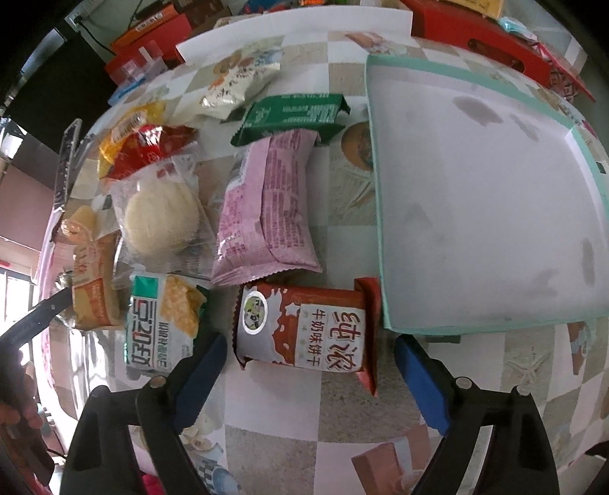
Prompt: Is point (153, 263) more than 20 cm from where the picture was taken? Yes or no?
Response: no

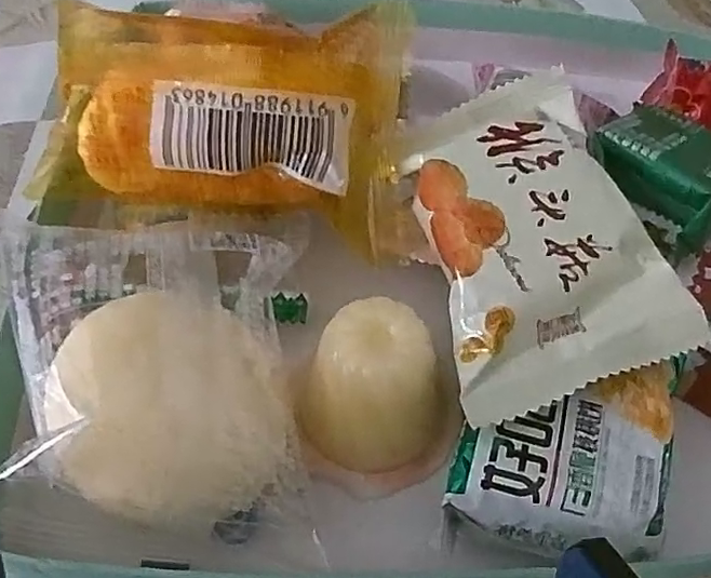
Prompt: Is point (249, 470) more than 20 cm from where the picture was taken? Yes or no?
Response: no

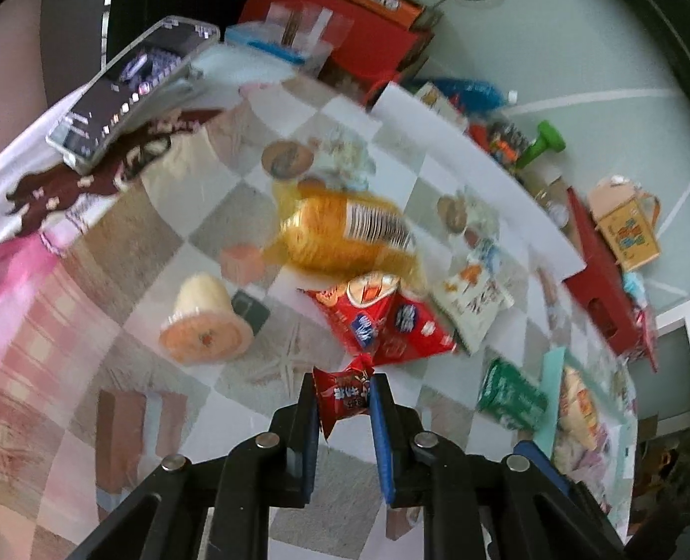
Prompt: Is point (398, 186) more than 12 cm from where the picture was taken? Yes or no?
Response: yes

